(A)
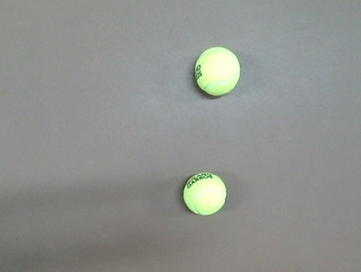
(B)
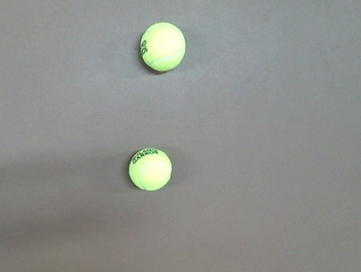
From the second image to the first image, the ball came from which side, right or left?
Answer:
Left
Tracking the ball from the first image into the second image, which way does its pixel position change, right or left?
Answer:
Left
